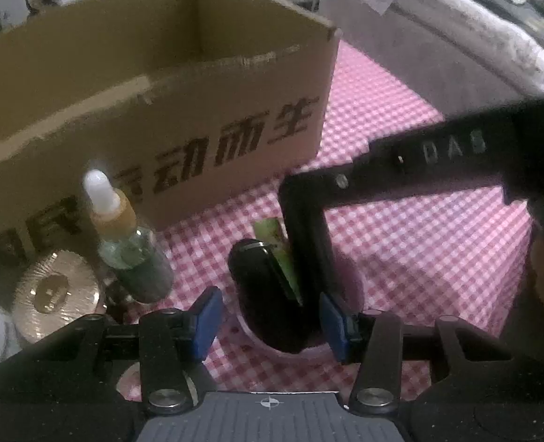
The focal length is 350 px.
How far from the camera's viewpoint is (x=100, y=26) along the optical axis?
0.899ft

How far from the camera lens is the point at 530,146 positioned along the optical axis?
83mm

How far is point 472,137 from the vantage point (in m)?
0.09

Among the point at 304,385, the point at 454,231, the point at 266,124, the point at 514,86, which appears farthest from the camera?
the point at 514,86

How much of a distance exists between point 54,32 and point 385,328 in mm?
351

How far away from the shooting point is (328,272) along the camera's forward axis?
147mm

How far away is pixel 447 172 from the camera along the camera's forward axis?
0.10m

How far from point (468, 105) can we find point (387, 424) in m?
0.61

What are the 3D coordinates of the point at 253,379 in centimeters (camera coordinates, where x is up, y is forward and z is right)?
(-8.6, 17.7, -1.0)

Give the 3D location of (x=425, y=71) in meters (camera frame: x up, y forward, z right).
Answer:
(0.272, 0.562, 0.281)

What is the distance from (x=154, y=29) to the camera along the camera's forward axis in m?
0.31

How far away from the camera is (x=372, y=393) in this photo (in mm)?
63

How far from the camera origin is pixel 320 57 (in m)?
0.19

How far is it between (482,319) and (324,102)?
182mm

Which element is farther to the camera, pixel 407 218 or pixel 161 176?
pixel 407 218

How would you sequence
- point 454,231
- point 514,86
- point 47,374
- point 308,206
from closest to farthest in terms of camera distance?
point 47,374
point 308,206
point 454,231
point 514,86

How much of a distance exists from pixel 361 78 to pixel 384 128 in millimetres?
82

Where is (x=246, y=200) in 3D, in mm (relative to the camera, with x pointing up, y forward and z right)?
(15, 249, -18)

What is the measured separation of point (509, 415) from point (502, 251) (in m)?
0.22

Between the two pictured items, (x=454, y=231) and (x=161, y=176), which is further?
(x=454, y=231)

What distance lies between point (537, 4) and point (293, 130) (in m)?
1.02

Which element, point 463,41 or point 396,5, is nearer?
point 463,41

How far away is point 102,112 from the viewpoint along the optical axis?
0.451ft
